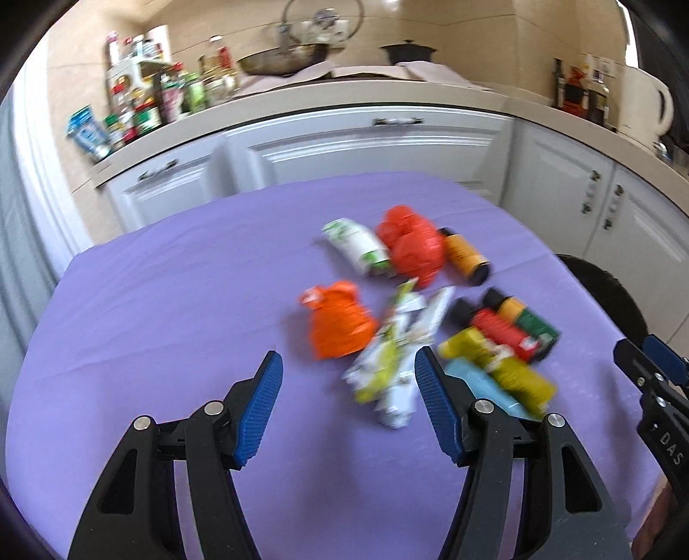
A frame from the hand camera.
Input: how far away is the point at [194, 234] from the camera in this shot
[centimeters]
Output: around 31.5 cm
Input: Give me the depth of the red crumpled bag at [411, 246]. [centimeters]
Output: around 19.7 cm
Input: Compute the depth difference, the purple tablecloth at [151, 310] minus the orange crumpled bag at [338, 321]. [centimeters]
Output: around 6.3 cm
Input: please estimate depth for the yellow packet at [517, 375]
[centimeters]
Output: around 12.2 cm
Input: Which object lies further away from the lens, the white-green carton at [358, 246] or the white-green wrapper at [394, 366]?
Output: the white-green carton
Input: The point at [451, 206] — depth? [centimeters]
Output: around 31.3 cm
